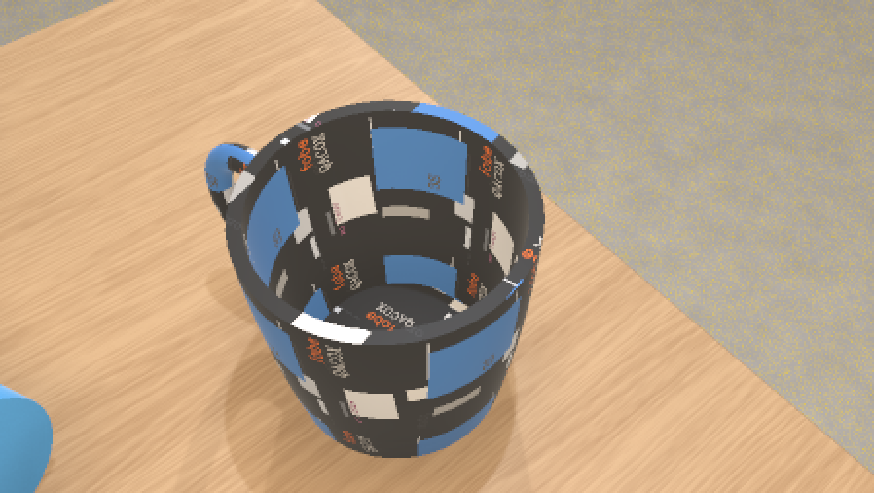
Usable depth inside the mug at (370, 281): 90 mm
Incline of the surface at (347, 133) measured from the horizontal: 89°
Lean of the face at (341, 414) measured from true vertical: 5°
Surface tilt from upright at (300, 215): 3°
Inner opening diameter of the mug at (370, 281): 86 mm
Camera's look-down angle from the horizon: 52°
